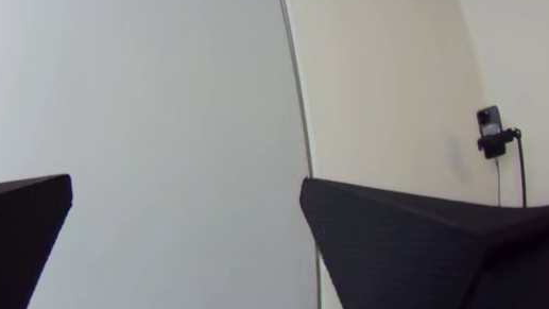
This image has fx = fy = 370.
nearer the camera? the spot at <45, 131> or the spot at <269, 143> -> The spot at <45, 131>.
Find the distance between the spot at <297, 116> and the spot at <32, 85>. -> Around 51.9 cm.
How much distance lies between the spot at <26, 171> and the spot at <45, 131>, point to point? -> Around 7.4 cm.
